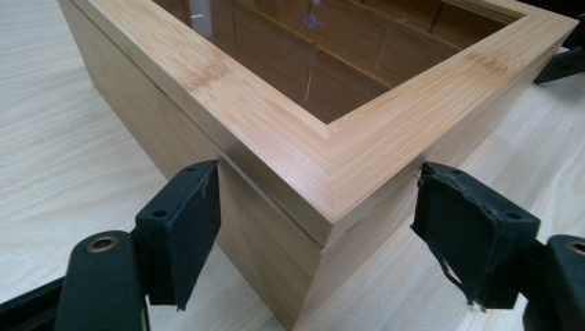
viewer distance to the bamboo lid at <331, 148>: 7.3 centimetres
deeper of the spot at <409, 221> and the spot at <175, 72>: The spot at <409, 221>
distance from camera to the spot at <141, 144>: 18.9 centimetres
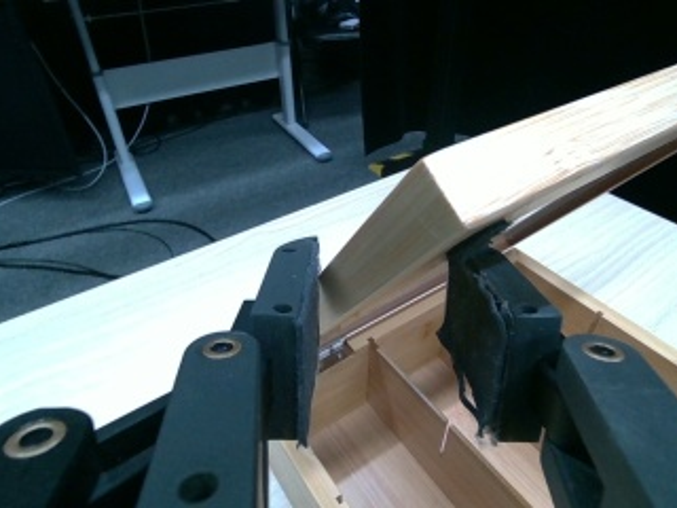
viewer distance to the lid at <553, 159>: 8.0 centimetres
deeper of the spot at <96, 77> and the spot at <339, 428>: The spot at <96, 77>
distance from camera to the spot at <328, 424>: 31.9 centimetres
